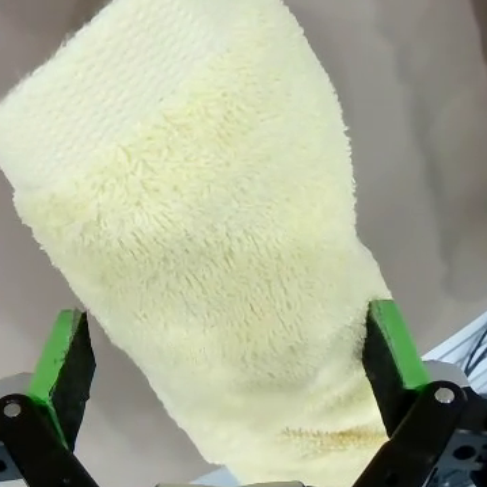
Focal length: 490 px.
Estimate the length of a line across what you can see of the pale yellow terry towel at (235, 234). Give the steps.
True size ≈ 7.8 cm
Edges: (106, 330), (347, 151)
Size in the image = √((347 - 106)² + (330 - 151)²) = 300 px
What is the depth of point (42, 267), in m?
0.172
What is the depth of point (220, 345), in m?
0.123
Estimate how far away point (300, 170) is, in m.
0.116
